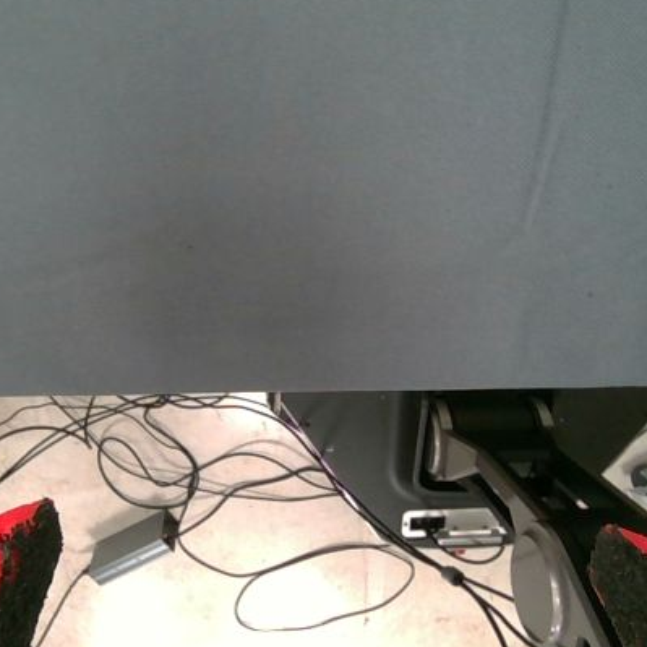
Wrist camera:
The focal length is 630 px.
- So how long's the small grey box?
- 0.21 m.
